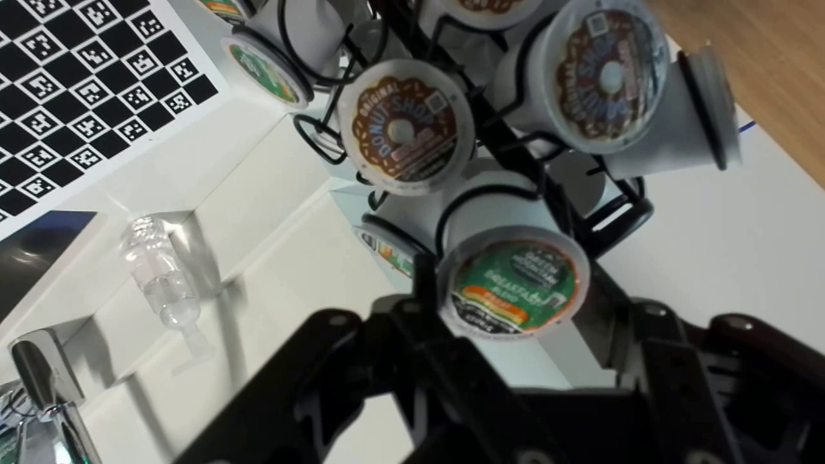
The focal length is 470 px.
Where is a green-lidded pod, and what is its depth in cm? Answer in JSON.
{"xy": [515, 283], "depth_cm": 14.3}
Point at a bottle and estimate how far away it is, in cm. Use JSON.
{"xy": [161, 283], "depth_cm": 55.4}
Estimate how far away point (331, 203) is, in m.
0.57
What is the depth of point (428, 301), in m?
0.13
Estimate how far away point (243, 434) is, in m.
0.08
